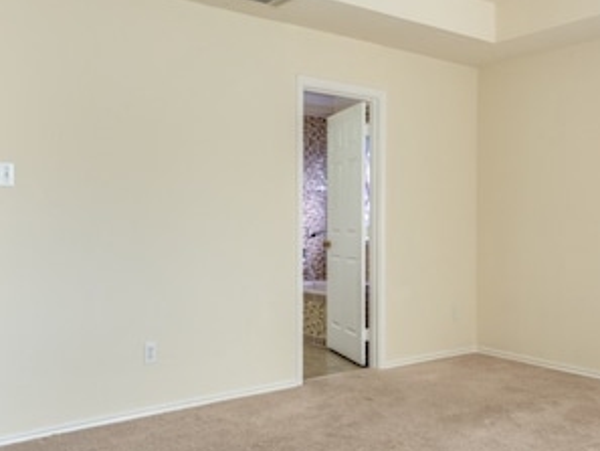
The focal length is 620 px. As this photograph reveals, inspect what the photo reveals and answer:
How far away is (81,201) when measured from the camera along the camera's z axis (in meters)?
3.27

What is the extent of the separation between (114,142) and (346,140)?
7.11 feet

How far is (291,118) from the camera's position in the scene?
162 inches

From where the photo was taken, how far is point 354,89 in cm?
446

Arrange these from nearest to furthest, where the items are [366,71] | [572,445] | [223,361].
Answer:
[572,445], [223,361], [366,71]

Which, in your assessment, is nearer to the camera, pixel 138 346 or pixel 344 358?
pixel 138 346

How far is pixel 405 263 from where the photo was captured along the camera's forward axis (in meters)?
4.85

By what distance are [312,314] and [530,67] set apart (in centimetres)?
291

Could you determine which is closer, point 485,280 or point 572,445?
point 572,445

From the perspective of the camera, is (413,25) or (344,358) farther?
(344,358)

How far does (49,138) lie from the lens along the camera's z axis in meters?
3.16

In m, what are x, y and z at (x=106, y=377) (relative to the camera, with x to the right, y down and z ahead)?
(-1.06, 0.83, 3.36)

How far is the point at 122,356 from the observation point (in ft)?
11.2

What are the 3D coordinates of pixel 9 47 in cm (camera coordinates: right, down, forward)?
(-145, -89, 303)

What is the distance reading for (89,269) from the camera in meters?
3.31

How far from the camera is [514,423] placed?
3483mm

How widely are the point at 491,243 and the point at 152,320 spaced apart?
9.79ft

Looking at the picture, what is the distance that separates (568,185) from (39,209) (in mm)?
3689

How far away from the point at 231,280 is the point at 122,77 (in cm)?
137

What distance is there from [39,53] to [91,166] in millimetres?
628

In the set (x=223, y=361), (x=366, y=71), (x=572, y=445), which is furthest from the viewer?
(x=366, y=71)

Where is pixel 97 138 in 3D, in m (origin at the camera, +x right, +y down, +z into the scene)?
(-1.09, -0.47, 3.31)

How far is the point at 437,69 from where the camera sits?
16.5 feet
